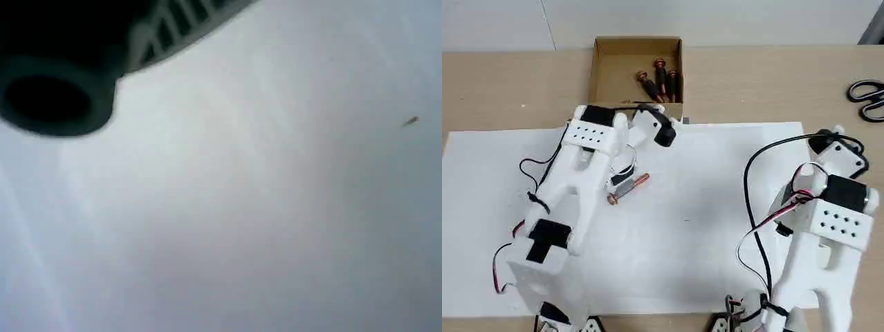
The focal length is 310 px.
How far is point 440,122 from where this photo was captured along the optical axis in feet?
0.614

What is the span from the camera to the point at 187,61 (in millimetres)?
190

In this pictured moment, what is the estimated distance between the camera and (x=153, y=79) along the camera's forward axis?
196mm

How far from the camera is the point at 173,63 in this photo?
0.191m
